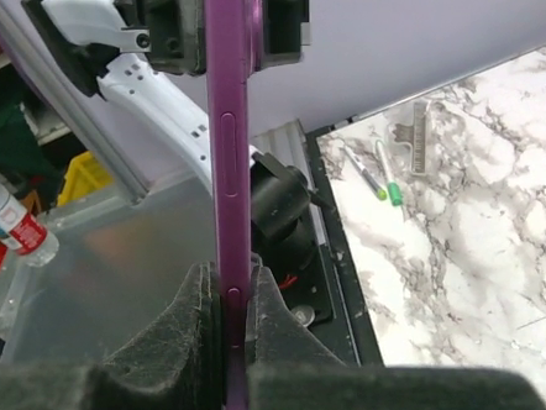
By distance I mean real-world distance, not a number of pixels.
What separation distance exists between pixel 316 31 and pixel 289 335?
2.244ft

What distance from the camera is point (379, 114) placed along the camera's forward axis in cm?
73.3

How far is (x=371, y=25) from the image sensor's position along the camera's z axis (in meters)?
0.710

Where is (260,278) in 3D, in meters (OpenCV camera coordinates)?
(-0.003, 0.019, 0.126)

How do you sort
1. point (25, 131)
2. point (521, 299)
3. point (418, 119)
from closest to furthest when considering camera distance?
point (521, 299) → point (418, 119) → point (25, 131)

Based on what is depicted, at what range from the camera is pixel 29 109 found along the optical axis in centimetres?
232.0

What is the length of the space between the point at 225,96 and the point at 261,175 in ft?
1.319

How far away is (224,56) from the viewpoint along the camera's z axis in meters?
0.093

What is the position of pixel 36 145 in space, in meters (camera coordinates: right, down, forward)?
(-1.131, -0.287, 2.270)

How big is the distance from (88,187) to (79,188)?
1.55 inches

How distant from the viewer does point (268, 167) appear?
499mm

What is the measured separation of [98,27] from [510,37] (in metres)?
0.608

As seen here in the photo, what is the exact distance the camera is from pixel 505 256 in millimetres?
491

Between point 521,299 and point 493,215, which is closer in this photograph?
point 521,299

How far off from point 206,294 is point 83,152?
2.593 m

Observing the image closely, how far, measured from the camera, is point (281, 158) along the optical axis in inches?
29.67

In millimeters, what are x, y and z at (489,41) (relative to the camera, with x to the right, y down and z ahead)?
(327, -247, 741)

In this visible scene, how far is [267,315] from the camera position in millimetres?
99

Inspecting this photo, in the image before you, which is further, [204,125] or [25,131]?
[25,131]

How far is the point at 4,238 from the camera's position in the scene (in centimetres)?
75.7

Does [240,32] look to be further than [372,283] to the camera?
No

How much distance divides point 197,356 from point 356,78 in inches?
28.80

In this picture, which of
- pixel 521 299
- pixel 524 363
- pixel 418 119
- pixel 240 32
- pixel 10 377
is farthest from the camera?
pixel 418 119
